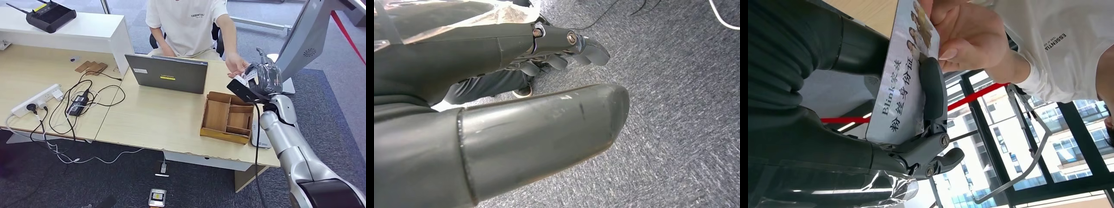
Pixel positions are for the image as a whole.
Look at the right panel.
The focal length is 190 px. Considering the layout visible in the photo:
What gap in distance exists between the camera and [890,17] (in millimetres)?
467

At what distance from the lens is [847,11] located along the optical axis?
0.40 m

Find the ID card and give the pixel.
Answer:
[905, 73]
